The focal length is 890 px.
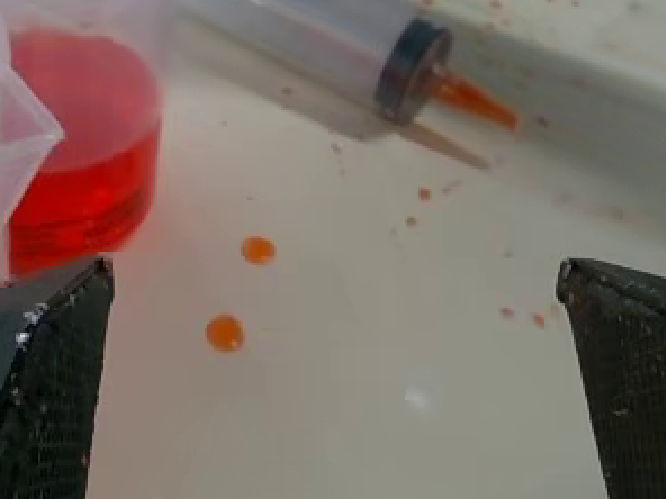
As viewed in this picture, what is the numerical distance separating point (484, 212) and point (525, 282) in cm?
3.0

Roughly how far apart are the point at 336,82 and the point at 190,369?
0.136 meters

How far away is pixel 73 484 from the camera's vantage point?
0.082 metres

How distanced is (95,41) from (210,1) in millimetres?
119

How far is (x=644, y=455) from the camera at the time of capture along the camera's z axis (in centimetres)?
8.8

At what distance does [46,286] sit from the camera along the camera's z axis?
0.287 feet

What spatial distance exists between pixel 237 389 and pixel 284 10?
15.0 centimetres

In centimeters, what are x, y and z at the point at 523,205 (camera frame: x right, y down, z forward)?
(6.2, -1.5, 29.8)

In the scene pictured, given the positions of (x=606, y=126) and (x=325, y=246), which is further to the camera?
(x=606, y=126)

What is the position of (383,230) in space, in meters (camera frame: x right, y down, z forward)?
(0.015, -0.006, 0.274)

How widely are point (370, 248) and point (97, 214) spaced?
0.085 m

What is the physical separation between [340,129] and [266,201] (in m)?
0.048

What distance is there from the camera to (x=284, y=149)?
29.2cm

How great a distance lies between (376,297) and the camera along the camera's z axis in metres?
0.254

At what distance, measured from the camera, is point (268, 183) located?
27.9 centimetres

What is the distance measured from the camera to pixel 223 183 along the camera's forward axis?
0.275 metres

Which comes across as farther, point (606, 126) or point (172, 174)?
point (606, 126)

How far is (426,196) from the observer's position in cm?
29.0

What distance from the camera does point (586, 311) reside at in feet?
0.345

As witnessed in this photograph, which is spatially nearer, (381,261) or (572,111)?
(381,261)

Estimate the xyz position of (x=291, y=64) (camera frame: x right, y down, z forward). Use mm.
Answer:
(-16, -69, 326)
